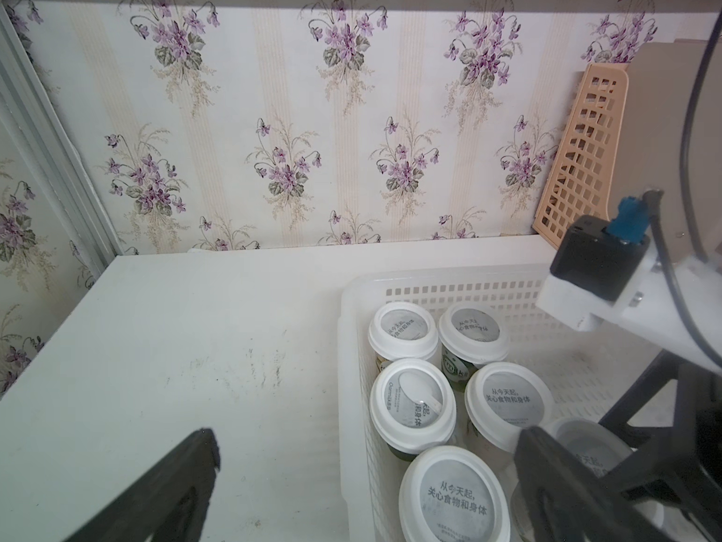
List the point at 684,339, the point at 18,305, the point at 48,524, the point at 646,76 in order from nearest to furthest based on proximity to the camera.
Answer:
the point at 684,339 → the point at 48,524 → the point at 18,305 → the point at 646,76

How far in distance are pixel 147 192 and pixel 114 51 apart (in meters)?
0.191

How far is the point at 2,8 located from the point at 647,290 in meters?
0.702

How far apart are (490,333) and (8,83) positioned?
2.122 feet

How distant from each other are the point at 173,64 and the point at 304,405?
1.556 ft

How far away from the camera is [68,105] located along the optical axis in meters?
0.463

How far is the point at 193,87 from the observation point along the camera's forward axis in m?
0.467

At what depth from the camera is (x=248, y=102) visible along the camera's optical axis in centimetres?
48.5

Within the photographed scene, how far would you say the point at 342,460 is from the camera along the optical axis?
20.7 cm

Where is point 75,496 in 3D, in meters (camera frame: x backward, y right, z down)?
(-0.285, -0.250, 0.185)

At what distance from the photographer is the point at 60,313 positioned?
484mm

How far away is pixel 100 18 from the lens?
0.416 metres

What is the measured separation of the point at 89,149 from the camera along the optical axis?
49.6 centimetres

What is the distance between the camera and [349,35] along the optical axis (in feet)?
1.487

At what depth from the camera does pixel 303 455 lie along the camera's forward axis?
30.8 centimetres

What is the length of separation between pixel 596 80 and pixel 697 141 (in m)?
0.167

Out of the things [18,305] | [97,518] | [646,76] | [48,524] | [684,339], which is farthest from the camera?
[646,76]

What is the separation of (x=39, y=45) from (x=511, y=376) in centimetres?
68.9

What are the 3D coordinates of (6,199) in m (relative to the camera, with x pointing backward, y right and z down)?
(-0.415, -0.458, -0.087)

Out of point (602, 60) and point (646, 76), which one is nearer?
point (646, 76)

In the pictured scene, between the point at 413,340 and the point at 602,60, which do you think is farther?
the point at 602,60

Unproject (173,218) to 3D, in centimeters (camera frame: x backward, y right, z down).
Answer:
(-56.4, -33.2, -8.8)

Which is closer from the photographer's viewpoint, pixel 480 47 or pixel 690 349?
pixel 690 349
